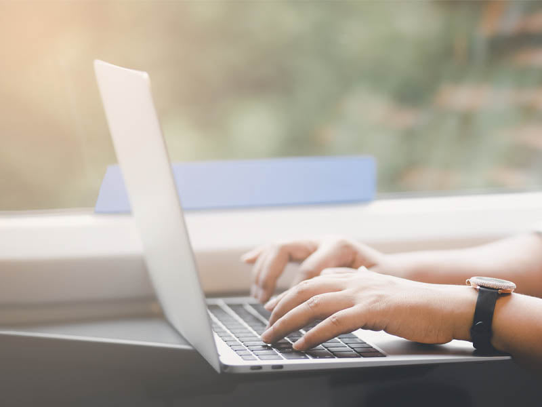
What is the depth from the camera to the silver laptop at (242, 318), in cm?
122.9
